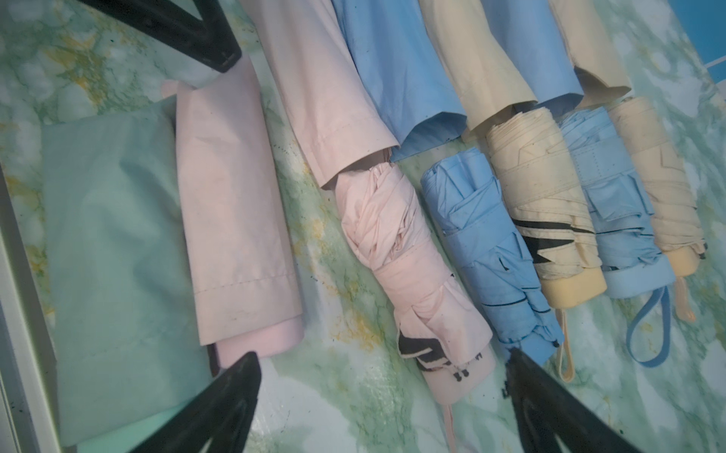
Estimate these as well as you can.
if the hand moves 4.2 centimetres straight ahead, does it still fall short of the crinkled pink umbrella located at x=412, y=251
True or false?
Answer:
true
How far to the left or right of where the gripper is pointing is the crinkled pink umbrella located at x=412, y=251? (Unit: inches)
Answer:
right: 0.9
